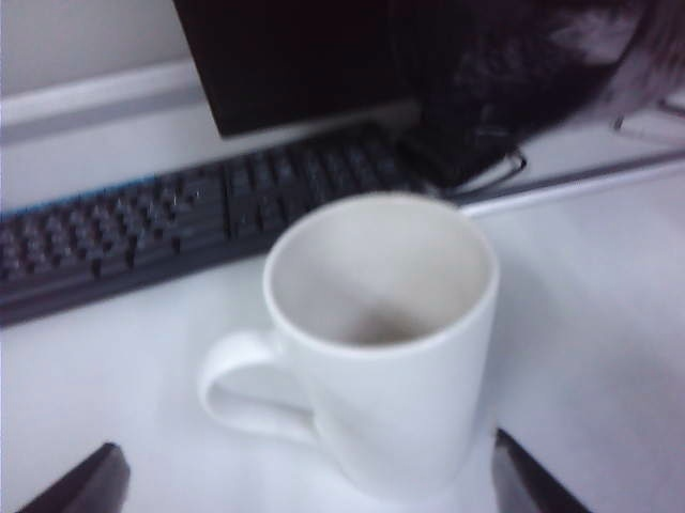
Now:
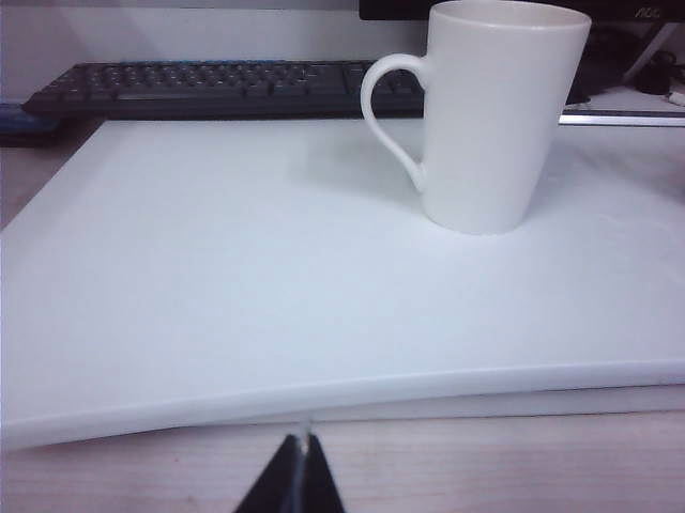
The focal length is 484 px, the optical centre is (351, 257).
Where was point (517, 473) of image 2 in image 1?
out of view
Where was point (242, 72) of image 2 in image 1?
[98, 219]
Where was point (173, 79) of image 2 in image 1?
[11, 257]
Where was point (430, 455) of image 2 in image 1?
out of view
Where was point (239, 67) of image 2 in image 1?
[95, 210]
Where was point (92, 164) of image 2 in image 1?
out of view
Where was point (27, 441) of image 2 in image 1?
out of view
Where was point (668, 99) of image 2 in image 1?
[618, 129]
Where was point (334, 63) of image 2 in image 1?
[214, 173]
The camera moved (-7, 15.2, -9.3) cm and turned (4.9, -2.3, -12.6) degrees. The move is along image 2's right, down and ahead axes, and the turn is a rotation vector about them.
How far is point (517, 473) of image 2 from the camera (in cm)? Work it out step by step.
Match in image 1: out of view, so can't triangulate
Depth by eye ≈ 22.4 cm
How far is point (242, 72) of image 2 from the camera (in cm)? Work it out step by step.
Match in image 1: (98, 219)
Lens distortion: small
Without the rotation = (98, 219) rotated by (-4.9, 2.3, 12.6) degrees = (133, 210)
Shift in y = 210 - 72 = 138 px
Pixels from centre = 210 - 257 = -47 px
Depth = (focal length × move down - pixels from centre × move ahead) / shift = (484 × 15.2 - (-47) × (-9.3)) / 138 = (7356.8 - 437.1) / 138 = 6919.7 / 138 = 50.1 cm
